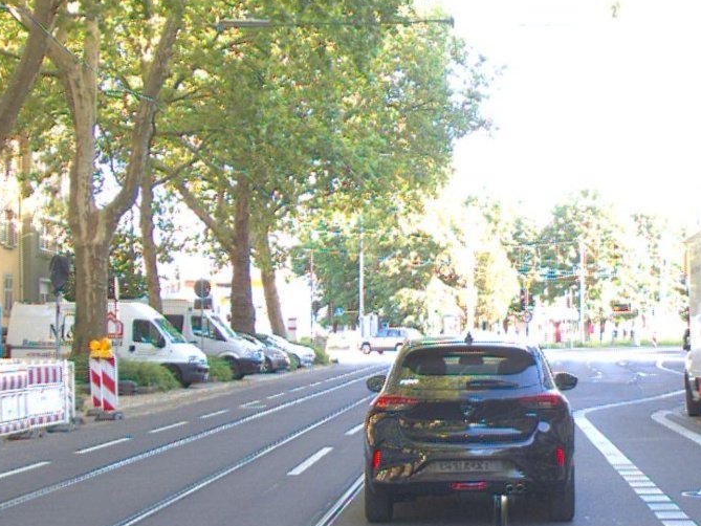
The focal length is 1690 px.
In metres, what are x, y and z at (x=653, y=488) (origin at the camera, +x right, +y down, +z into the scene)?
(2.87, 2.05, 15.83)

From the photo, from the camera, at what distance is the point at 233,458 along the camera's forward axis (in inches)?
820

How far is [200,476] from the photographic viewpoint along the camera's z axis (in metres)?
18.5

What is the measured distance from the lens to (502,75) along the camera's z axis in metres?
76.4

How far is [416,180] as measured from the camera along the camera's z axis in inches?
3072

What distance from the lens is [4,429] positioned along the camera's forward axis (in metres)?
25.2

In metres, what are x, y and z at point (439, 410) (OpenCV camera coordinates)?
(0.68, 1.07, 12.86)

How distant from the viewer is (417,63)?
71270 mm

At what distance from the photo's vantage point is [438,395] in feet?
42.2

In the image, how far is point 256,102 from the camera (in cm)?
4963

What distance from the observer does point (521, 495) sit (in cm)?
1279

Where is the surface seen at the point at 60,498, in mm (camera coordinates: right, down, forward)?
(-2675, 2093, 16084)
